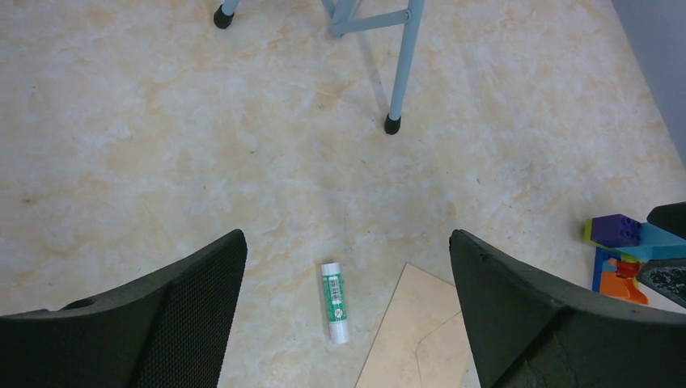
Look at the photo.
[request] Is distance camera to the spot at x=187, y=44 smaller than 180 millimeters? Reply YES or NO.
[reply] NO.
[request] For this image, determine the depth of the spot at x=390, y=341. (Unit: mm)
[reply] Around 384 millimeters.
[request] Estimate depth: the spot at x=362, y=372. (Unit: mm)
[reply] That's 371 millimeters.
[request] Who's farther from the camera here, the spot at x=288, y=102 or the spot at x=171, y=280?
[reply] the spot at x=288, y=102
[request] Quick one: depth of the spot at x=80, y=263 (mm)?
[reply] 331 millimeters.
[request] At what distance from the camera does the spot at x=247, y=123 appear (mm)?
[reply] 400 millimeters.
